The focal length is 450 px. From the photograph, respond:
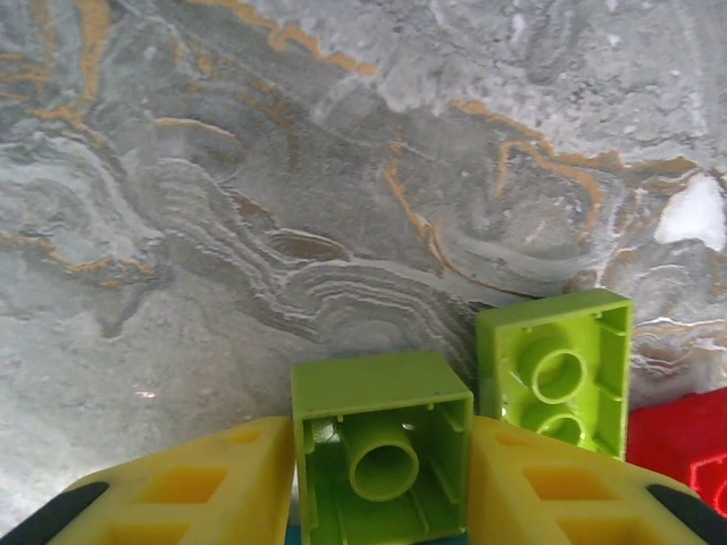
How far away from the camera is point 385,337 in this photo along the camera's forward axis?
9.9 centimetres

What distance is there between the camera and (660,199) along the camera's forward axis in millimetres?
105

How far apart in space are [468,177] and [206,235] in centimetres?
5.4

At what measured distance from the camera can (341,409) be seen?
0.08 metres

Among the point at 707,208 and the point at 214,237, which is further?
the point at 707,208

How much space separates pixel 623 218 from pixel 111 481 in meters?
0.11

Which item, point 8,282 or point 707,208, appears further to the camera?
point 707,208

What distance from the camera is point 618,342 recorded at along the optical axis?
0.10 metres

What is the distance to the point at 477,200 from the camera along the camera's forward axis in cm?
9.5

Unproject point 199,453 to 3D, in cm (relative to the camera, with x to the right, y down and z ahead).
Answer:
(-2.8, 2.9, 7.2)

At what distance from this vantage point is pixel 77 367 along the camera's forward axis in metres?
0.09

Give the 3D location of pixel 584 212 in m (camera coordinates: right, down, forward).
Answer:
(0.049, -0.014, 0.101)

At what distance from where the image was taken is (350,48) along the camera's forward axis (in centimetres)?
8.3

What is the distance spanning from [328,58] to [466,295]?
2.23 inches

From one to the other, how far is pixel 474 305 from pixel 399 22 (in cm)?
6.1

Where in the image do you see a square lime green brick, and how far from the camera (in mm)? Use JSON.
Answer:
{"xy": [381, 397], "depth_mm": 78}

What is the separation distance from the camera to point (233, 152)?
83mm
